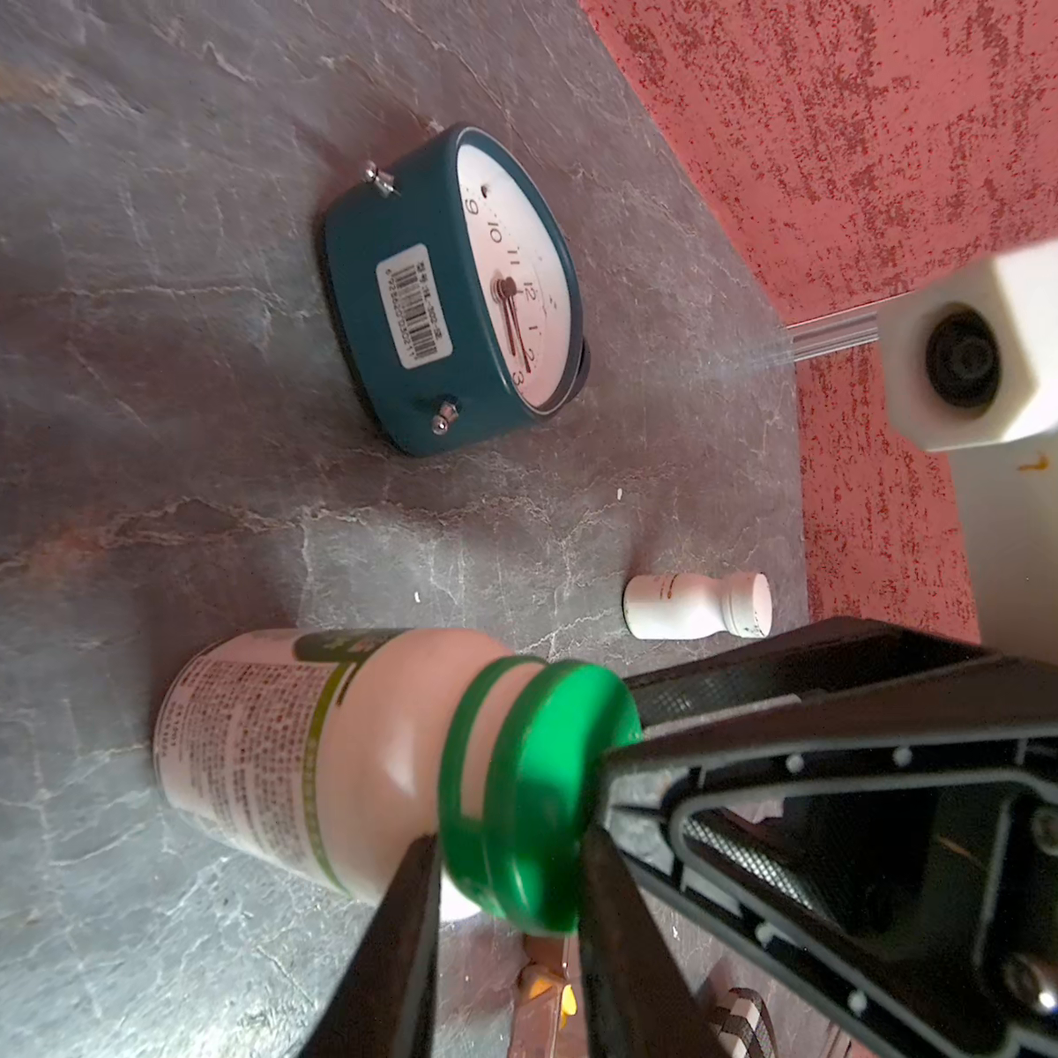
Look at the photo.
To pick up the green lid located at (512, 853), how wide is it across? Answer: 25 mm
I'd like to know which is nearer the camera: the white pill bottle located at (331, 743) or the cap located at (748, 604). Answer: the white pill bottle
how far away is the green lid located at (512, 853) from the camera in this shot Answer: 86 mm
